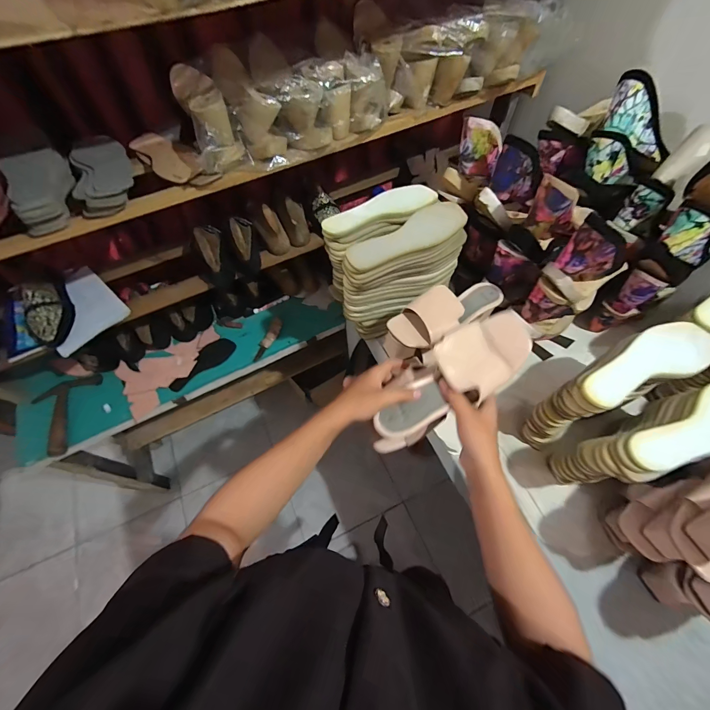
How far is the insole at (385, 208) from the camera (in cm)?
63.8
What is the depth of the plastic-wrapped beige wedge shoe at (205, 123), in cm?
62.1
